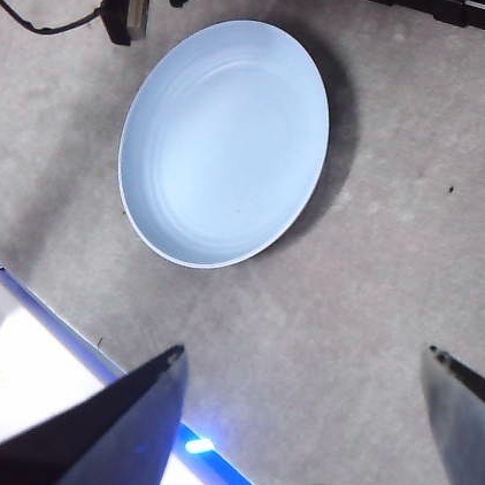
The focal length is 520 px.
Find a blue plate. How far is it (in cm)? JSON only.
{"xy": [224, 140], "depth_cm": 43.4}
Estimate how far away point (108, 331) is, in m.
0.47
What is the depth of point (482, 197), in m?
0.34
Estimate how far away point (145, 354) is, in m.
0.45
